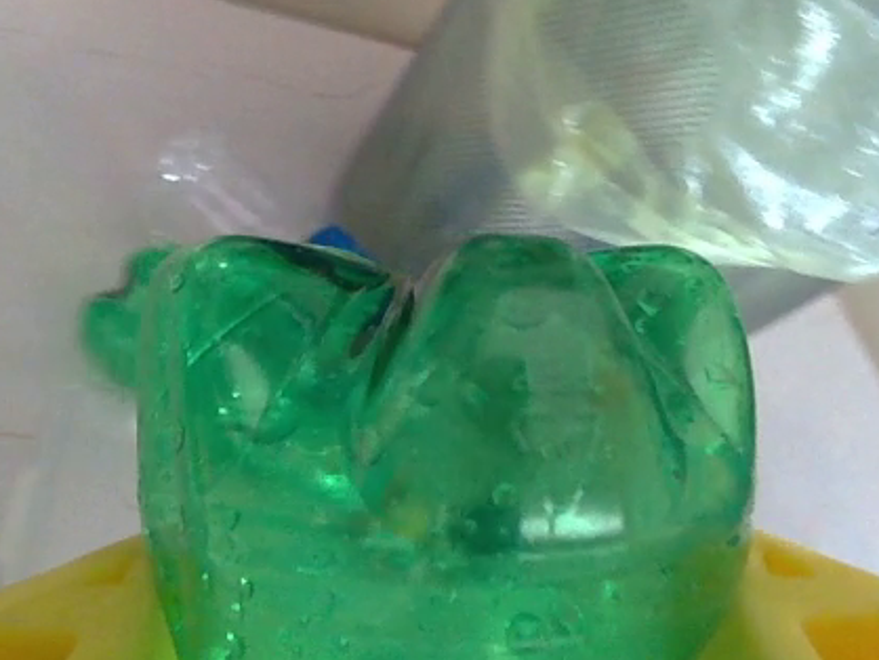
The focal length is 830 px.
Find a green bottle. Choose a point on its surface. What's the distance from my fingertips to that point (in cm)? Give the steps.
Where the fingertips would meet: at (441, 575), depth: about 9.4 cm
Green bottle: at (448, 499), depth: about 6.4 cm
Forward = object depth - fingertip depth = 6.4 - 9.4 = -3.0 cm
Right of the fingertips: about 0.0 cm
Down from the fingertips: about -1.7 cm
Total distance = sqrt(forward^2 + right^2 + down^2) = sqrt((-3.0)^2 + 0.0^2 + (-1.7)^2) = 3.4 cm
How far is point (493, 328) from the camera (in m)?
0.068
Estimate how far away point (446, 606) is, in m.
0.065
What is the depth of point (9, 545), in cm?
29.3
